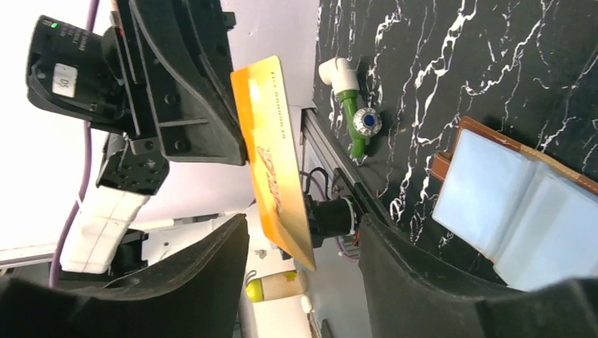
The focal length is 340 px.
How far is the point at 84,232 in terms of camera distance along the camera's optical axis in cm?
38.4

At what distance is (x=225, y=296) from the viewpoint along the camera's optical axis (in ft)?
0.351

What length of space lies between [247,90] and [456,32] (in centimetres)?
23.4

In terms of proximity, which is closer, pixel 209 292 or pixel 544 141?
pixel 209 292

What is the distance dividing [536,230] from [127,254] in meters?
0.491

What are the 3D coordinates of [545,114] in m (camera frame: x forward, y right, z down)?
(0.222, 0.167, -0.037)

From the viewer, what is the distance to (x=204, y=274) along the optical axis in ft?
0.282

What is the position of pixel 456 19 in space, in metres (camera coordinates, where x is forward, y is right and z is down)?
(0.295, 0.139, -0.132)

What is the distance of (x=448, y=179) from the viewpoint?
0.290 meters

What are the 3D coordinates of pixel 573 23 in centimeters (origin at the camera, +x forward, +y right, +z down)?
(20.0, 16.7, -8.9)

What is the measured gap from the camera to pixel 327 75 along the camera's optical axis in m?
0.502

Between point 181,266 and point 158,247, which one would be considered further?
point 158,247

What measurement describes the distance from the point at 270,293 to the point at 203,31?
2.926ft

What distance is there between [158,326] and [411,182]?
0.367 m

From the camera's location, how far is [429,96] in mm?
341

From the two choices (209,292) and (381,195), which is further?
(381,195)

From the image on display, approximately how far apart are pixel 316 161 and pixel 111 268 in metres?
0.447

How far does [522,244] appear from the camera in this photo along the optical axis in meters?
0.233

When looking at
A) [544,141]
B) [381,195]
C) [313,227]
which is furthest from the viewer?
[313,227]

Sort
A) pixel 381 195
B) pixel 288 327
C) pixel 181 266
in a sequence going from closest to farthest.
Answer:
pixel 181 266 < pixel 381 195 < pixel 288 327

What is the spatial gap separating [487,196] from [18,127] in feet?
2.500

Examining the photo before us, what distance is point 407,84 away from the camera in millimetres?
379

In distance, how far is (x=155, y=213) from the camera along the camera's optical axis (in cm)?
83.3
